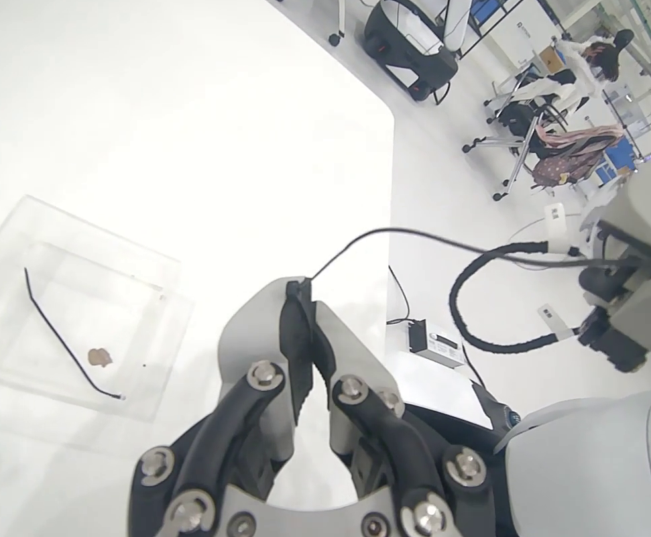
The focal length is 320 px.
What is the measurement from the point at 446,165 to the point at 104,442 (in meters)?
2.56

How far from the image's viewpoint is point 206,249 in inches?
10.49

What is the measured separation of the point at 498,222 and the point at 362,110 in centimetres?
232.2

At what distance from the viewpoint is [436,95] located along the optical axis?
9.064 feet

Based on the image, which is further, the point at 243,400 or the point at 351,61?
the point at 351,61

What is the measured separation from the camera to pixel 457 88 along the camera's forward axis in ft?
10.73

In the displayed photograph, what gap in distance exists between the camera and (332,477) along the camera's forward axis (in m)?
0.24

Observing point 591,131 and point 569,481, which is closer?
point 569,481

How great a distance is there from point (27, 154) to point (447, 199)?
2.23m

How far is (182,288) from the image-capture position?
240 mm

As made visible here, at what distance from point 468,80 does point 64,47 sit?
4.18 m

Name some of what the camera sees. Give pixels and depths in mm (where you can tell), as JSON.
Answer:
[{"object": "thin black zip tie", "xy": [389, 232]}, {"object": "small brown scrap", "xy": [102, 354], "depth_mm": 188}]

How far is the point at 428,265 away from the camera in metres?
1.73

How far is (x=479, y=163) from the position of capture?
276.8 centimetres

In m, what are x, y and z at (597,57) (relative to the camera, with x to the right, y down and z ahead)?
(2.658, -2.077, 3.187)

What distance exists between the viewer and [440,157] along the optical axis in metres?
2.38

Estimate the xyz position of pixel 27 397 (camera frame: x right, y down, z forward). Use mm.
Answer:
(-167, 71, 157)

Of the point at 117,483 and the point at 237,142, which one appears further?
the point at 237,142
